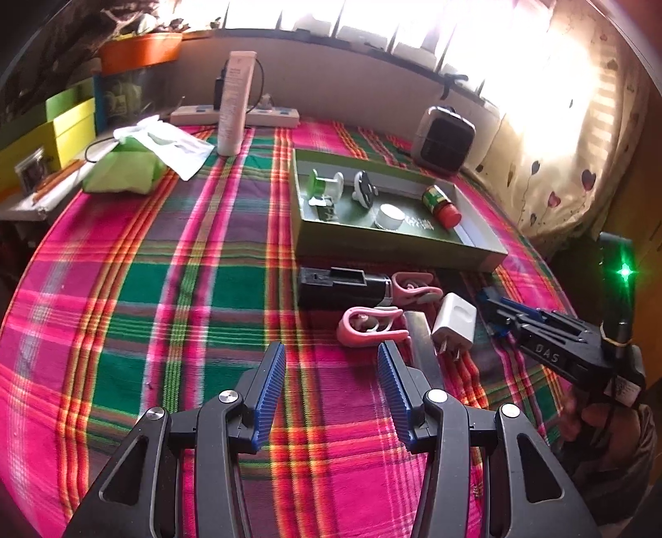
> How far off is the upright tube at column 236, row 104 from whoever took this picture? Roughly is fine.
24 centimetres.
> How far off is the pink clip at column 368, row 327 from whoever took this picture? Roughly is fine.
17 centimetres.
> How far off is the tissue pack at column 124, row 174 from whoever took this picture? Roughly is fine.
18 centimetres.
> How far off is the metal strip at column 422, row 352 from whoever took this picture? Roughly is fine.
16 centimetres.
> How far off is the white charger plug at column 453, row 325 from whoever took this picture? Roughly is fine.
17 centimetres.
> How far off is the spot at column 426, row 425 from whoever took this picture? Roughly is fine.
7 centimetres.
